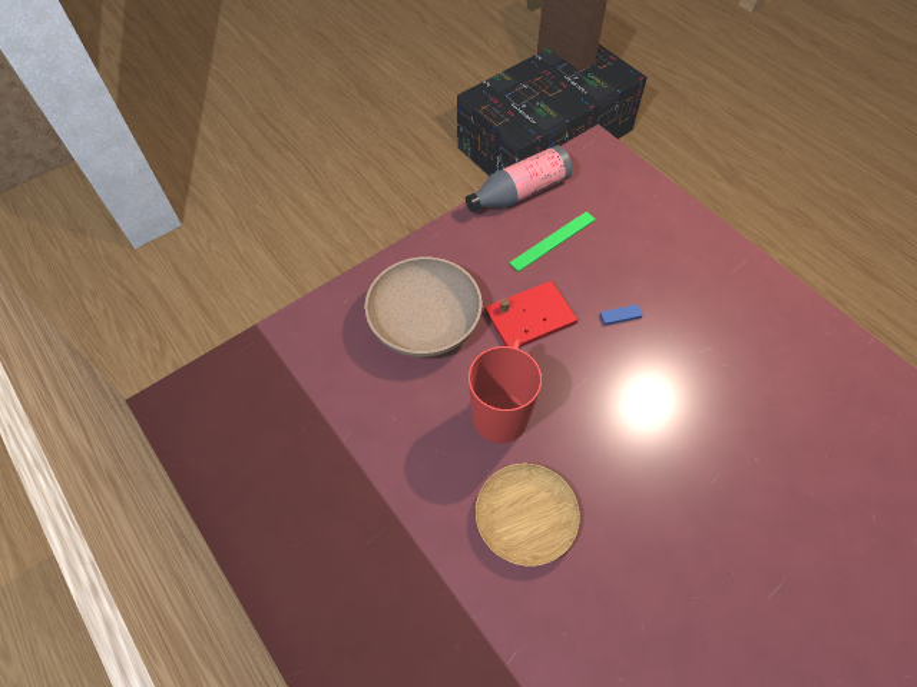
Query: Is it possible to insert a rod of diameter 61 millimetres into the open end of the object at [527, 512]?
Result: Yes.
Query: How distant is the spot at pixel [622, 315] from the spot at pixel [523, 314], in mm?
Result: 155
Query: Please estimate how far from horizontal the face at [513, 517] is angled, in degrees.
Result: 0
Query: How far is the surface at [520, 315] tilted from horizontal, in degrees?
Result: 0
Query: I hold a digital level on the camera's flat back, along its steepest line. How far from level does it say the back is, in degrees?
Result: 31
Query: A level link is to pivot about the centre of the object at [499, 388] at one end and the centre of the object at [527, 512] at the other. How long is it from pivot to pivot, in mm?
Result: 147
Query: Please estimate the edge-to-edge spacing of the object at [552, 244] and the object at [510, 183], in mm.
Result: 72
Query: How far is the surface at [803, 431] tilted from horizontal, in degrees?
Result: 0
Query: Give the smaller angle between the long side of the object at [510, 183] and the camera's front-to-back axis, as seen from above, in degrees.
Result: 60
